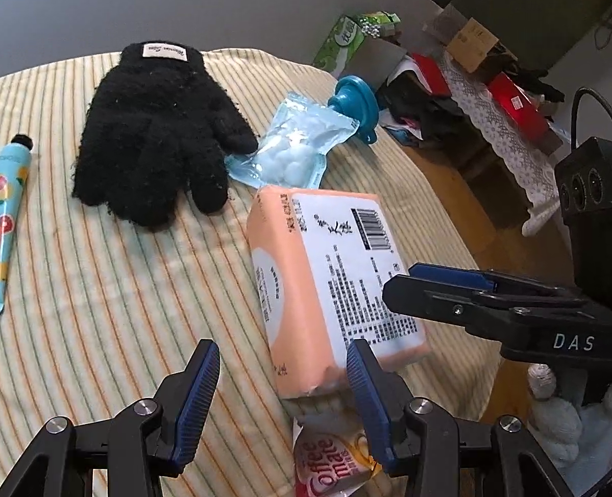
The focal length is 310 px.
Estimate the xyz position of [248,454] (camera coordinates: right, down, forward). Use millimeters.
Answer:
(-27, 101, 129)

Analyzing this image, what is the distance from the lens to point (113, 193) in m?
0.150

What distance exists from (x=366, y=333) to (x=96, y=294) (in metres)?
0.137

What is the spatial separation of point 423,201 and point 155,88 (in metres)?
0.275

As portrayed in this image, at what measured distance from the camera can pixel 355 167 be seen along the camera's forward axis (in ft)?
0.925

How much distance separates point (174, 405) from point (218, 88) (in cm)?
24.4

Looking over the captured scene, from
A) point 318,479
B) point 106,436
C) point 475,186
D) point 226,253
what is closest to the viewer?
point 106,436

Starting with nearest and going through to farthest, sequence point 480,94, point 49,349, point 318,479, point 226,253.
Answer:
point 49,349
point 318,479
point 226,253
point 480,94

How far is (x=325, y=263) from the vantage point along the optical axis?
15.5cm

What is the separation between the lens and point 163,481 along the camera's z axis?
0.104 metres

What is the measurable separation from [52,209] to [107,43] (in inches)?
21.99

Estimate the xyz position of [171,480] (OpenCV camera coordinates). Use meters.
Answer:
(-0.061, 0.107, 0.106)

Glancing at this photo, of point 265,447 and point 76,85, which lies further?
point 76,85

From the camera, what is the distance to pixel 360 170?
0.929 ft

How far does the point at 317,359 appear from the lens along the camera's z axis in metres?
0.131

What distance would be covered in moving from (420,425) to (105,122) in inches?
8.57

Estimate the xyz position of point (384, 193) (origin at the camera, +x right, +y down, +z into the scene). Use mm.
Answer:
(73, -51, 284)

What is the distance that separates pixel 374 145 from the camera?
1.085 feet

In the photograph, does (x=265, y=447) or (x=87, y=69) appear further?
(x=87, y=69)

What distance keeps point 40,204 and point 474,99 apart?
118.0cm

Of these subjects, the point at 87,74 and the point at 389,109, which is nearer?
the point at 87,74

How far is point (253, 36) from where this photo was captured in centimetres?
63.7

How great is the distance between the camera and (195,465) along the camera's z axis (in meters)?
0.115
